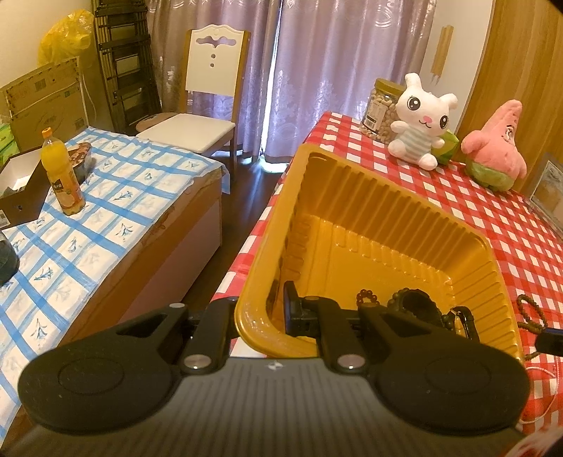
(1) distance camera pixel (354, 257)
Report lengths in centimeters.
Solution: 25.5
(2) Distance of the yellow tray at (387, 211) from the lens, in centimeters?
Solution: 26.2
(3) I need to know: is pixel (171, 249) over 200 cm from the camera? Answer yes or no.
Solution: No
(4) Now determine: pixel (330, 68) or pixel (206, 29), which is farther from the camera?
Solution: pixel (330, 68)
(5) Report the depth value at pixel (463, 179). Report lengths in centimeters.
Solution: 50.8
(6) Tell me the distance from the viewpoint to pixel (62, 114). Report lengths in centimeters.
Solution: 82.6
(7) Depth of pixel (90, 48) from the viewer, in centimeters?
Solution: 101.8
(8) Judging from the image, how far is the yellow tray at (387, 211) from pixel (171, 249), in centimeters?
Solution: 68.6
